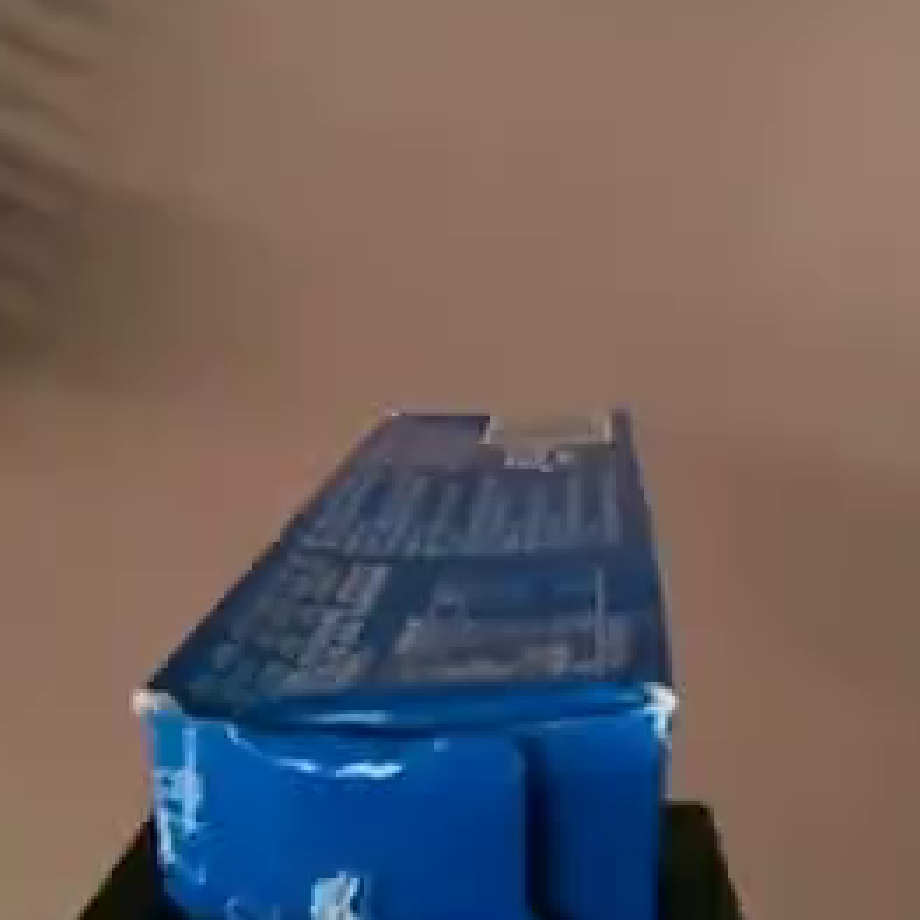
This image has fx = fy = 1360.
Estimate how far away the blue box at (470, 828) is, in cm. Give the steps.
Actual size ~ 4.6 cm
Endpoints: (157, 834), (657, 825)
Apparent size = sqrt((657 - 157)**2 + (834 - 825)**2) = 500 px
Distance from the camera = focal length * actual size / apparent size = 1360 * 4.6 / 500 = 12.5 cm
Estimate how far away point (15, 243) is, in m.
0.505
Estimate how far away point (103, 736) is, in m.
0.566
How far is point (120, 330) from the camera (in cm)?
51.6
